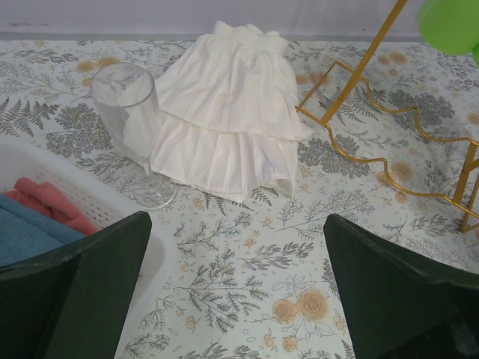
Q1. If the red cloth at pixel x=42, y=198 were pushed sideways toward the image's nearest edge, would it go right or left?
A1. left

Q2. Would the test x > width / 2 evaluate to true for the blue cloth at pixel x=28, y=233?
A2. no

